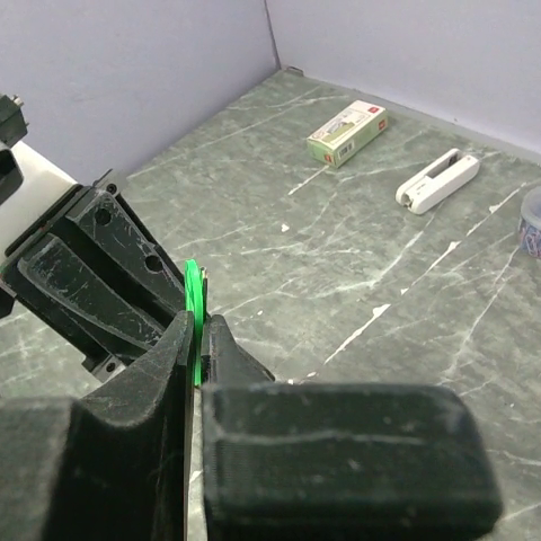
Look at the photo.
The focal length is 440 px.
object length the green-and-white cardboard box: 12.1 centimetres
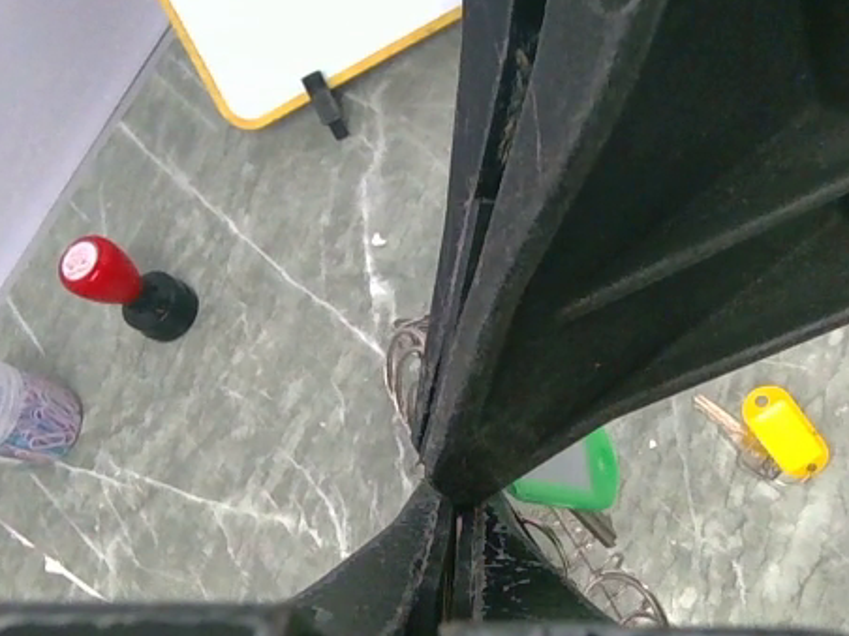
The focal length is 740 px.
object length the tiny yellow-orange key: 4.6 centimetres
